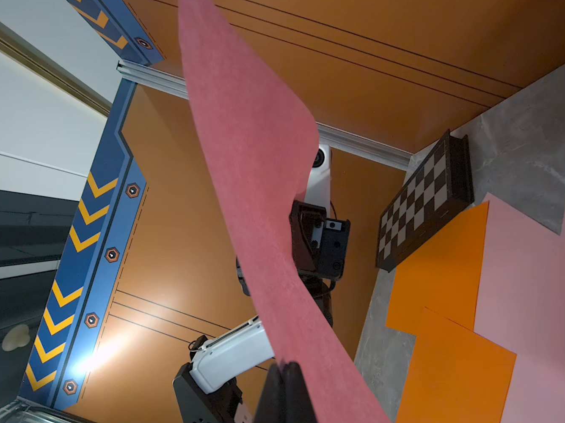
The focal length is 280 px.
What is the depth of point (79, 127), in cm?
207.2
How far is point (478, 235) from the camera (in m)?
0.441
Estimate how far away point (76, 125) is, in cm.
204.5
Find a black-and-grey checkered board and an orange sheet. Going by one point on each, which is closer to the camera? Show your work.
Black-and-grey checkered board: pixel (424, 206), depth ≈ 57.0 cm
Orange sheet: pixel (438, 275), depth ≈ 51.6 cm
Depths: 51.6 < 57.0
Closer to the camera: orange sheet
